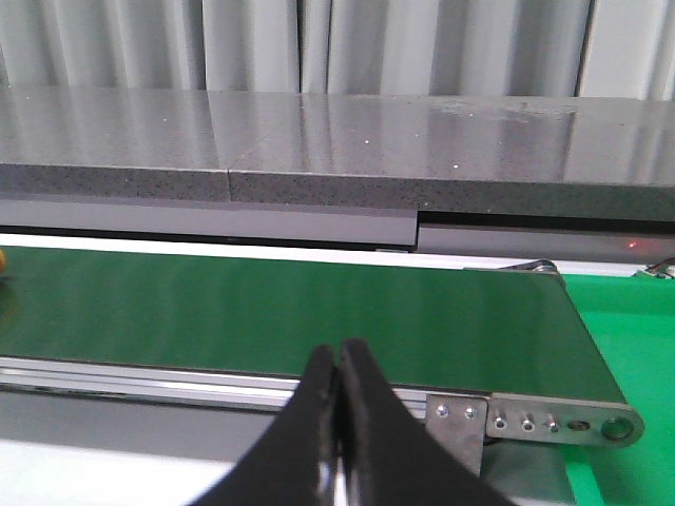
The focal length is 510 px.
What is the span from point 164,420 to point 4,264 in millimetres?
197

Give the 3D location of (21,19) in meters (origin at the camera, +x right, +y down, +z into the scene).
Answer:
(-0.732, -0.509, 1.188)

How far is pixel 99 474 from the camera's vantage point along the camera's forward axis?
331mm

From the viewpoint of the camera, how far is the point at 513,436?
290mm

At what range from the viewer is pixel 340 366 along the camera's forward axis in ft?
0.340

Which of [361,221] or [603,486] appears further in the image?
[361,221]

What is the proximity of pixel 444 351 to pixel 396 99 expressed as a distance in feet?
2.670

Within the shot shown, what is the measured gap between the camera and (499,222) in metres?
0.597

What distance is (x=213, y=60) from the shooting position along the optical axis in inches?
45.55

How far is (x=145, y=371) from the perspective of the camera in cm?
31.9

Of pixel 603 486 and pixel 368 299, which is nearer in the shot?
pixel 603 486

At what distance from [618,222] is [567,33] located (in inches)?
23.35

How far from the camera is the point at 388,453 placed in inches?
2.84

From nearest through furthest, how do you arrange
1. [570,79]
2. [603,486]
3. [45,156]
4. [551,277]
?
[603,486] → [551,277] → [45,156] → [570,79]

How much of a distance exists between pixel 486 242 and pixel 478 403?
341 millimetres

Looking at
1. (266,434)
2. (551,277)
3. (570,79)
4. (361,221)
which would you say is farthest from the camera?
(570,79)

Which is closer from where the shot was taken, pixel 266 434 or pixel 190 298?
pixel 266 434

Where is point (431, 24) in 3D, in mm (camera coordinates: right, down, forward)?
(178, -428, 1023)

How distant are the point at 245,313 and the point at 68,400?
0.517 ft

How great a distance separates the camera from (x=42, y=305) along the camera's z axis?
0.385 meters

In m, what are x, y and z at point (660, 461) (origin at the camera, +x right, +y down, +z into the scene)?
(0.202, 0.139, 0.329)

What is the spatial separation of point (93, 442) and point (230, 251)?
0.296m

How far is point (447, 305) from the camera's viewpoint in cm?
37.6
